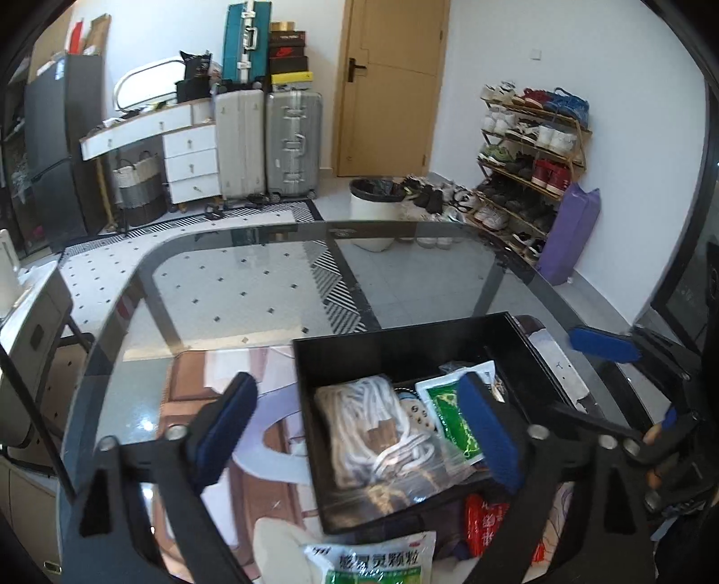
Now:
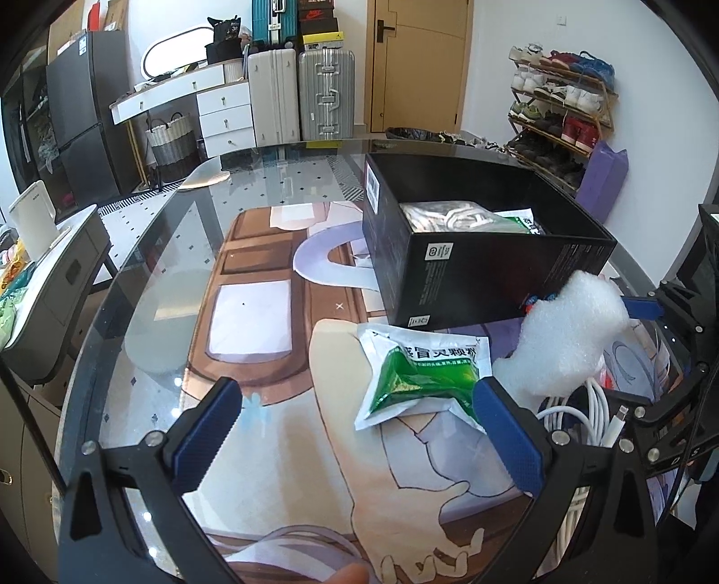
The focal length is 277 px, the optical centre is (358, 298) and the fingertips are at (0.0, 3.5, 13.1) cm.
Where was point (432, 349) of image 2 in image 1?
[371, 555]
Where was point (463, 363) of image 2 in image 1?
[401, 575]
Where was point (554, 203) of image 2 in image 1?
[513, 346]
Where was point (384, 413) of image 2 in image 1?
out of view
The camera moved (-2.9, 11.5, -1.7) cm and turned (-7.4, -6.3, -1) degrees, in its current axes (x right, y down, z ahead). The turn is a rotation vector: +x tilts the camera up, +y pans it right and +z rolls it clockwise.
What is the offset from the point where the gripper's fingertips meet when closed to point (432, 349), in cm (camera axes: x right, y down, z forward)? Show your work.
Same point in image 1: (371, 555)
Lens distortion: too large to triangulate
Depth by eye ≈ 14.5 cm
Right of the camera ≈ 4.0 cm
Down from the camera ≈ 2.8 cm
Offset = (right, down, depth) - fingertips = (4.0, 2.8, 14.5) - (0.0, 3.5, 13.1) = (4.0, -0.7, 1.4) cm
If I closed now, would that point be between the fingertips? no
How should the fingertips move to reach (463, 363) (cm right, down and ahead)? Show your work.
Same point in image 1: (401, 575)
Lens distortion: too large to triangulate
Depth by eye ≈ 13.8 cm
Right of the camera ≈ 5.7 cm
Down from the camera ≈ 3.5 cm
Offset = (right, down, depth) - fingertips = (5.7, 3.5, 13.8) - (0.0, 3.5, 13.1) = (5.7, 0.0, 0.7) cm
If I closed now, would that point be between the fingertips? no
